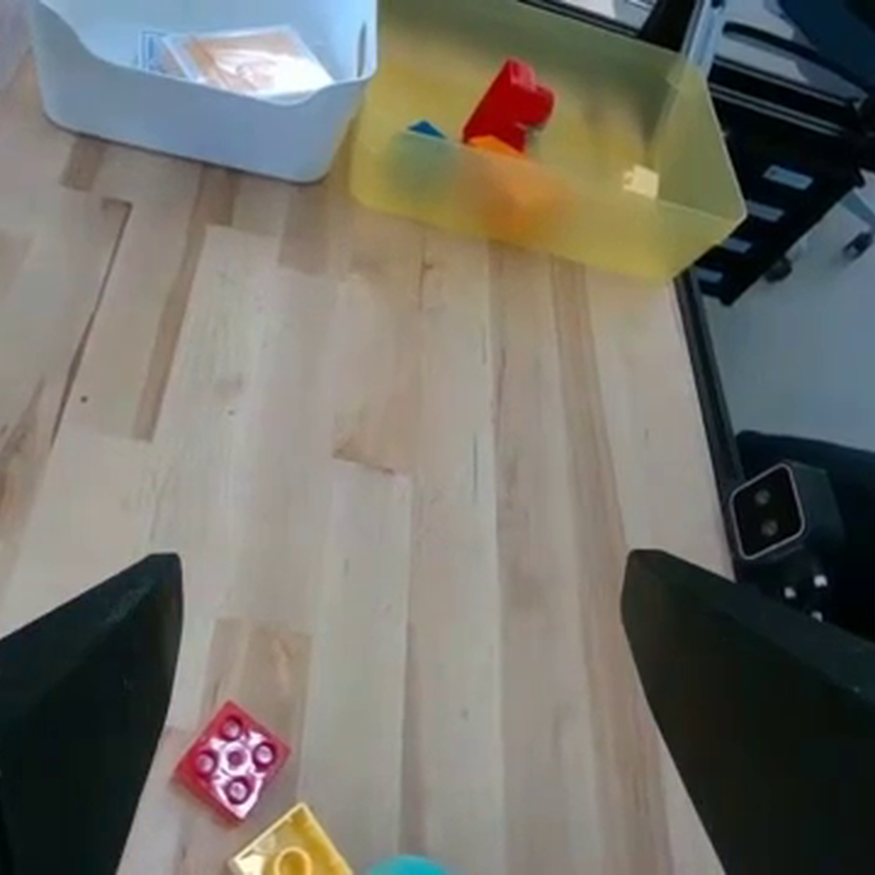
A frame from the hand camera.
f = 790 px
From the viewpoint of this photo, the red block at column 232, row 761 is 296 millimeters away.
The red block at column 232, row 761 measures 30 millimeters across.
